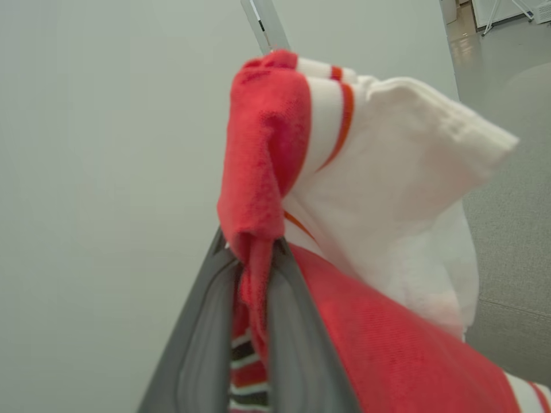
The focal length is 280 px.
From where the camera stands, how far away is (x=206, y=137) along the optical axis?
511 millimetres

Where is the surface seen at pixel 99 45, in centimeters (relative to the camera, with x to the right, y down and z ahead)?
(-26.0, -24.0, 36.8)

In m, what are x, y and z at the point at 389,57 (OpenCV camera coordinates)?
(0.362, -0.475, 0.901)

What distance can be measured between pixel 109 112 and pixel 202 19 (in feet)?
0.82

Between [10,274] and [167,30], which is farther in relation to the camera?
[167,30]

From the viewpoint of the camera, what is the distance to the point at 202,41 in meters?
0.48

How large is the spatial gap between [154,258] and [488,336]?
1.750 feet

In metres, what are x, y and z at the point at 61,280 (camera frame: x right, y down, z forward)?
(-0.313, 0.109, 0.369)

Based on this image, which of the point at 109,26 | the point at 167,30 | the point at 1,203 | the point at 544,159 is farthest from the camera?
the point at 544,159

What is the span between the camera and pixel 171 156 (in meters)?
0.47

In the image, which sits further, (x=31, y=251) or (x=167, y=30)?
(x=167, y=30)

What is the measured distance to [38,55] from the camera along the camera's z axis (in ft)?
1.05

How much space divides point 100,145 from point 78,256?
0.17 m

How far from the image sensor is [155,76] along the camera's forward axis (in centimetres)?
43.3

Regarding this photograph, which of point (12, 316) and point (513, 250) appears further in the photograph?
point (513, 250)

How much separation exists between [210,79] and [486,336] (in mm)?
617

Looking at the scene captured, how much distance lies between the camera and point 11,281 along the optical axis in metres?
0.33

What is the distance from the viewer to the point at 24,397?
13.73 inches

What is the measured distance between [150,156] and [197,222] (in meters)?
0.15

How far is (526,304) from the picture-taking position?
0.41 meters

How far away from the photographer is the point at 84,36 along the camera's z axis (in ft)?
1.16

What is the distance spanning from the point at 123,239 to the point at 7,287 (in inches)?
6.40

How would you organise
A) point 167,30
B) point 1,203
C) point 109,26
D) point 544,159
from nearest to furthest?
point 1,203 < point 109,26 < point 167,30 < point 544,159
